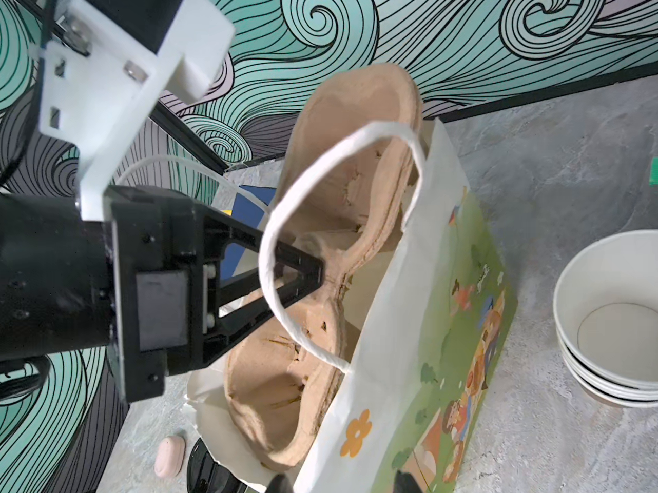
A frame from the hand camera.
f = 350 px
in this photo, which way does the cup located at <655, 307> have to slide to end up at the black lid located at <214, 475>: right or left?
left
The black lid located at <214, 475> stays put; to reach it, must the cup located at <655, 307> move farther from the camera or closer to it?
farther
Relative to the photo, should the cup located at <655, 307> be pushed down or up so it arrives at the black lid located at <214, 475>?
down
